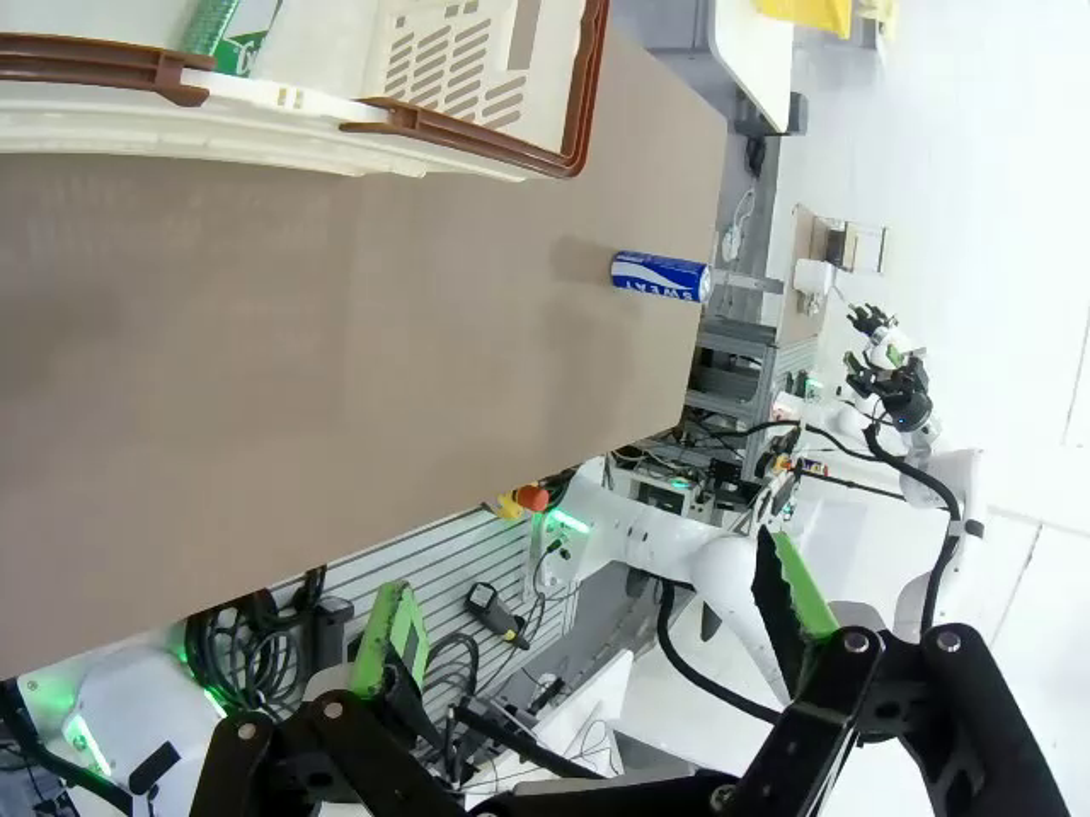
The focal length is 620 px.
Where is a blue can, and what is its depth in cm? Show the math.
Position in the image: (659, 278)
Edges: (609, 267), (708, 284)
Span in pixels = sqrt((708 - 609)**2 + (284 - 267)**2) = 100 px
Physical span ~ 13.3 cm
Distance = focal length * physical span / span in pixels = 620 * 13.3 / 100 = 82.5 cm
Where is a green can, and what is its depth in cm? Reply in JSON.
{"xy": [213, 26], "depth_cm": 26.8}
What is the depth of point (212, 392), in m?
0.39
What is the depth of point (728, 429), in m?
2.82
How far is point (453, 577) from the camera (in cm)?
92.5
